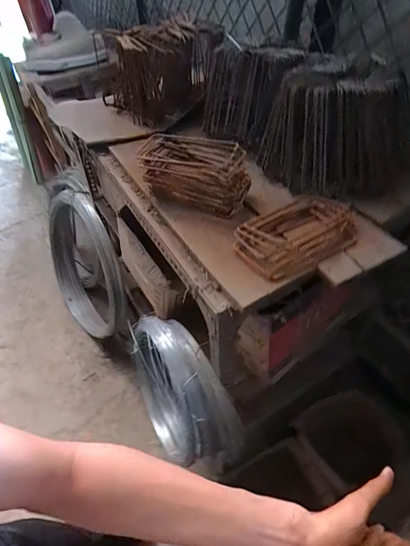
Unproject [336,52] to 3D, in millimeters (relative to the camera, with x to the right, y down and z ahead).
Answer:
(402, -678, 1035)

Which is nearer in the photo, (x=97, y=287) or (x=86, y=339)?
(x=86, y=339)

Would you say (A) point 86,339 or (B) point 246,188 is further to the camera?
(A) point 86,339

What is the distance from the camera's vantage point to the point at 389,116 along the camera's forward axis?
26.40 inches

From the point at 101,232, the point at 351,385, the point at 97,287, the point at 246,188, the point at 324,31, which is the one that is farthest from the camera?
the point at 97,287

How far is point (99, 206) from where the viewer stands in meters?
1.298

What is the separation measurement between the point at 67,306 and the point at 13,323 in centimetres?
31.5

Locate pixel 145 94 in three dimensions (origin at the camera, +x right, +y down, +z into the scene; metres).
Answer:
(-0.194, -0.583, 1.103)

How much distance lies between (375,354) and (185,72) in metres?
1.127

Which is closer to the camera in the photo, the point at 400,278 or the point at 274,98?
the point at 274,98

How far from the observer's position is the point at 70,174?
1.821 m

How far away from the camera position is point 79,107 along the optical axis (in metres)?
1.093

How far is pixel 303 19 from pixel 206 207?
713mm

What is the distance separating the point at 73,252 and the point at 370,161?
1.618 meters

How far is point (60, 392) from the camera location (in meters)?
1.577

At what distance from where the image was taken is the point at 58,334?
5.624ft

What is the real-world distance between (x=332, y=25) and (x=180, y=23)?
0.447 m

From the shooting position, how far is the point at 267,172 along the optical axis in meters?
0.781

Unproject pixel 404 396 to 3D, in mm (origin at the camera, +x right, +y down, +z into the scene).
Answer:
(701, 435, 1186)

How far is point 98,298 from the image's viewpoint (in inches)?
79.79

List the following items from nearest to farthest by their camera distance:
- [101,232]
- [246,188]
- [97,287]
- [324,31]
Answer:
[246,188]
[324,31]
[101,232]
[97,287]

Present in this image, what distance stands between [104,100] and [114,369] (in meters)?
1.131

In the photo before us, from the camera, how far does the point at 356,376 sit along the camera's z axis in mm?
1228
